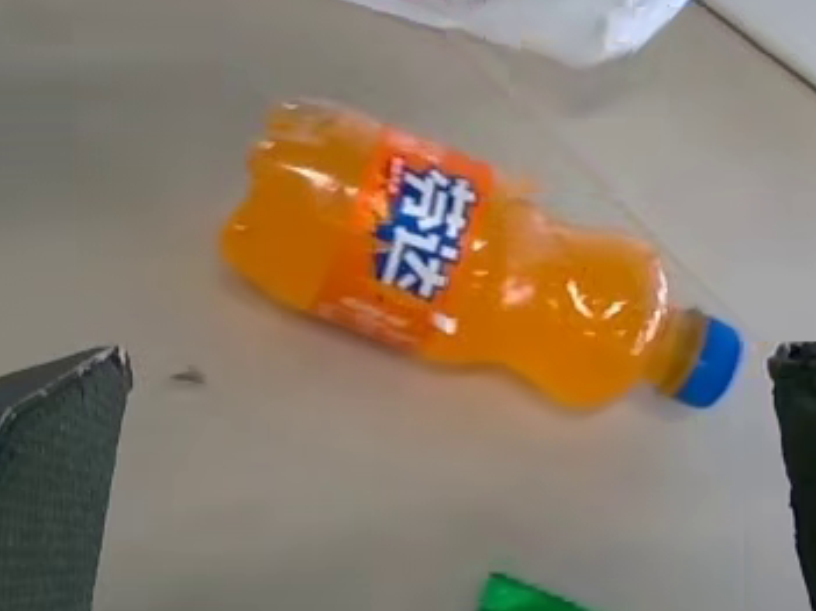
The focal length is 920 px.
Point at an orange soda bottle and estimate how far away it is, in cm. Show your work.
Location: (380, 233)
Opposite edges: (251, 182), (735, 368)
Apparent size = √((735 - 251)² + (368 - 182)²) = 519 px
Physical size ≈ 15.1 cm
Depth = focal length × physical size / apparent size = 920 × 15.1 / 519 = 26.8 cm
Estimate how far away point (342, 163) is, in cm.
25.4
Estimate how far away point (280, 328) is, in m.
0.270
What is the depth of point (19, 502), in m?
0.073
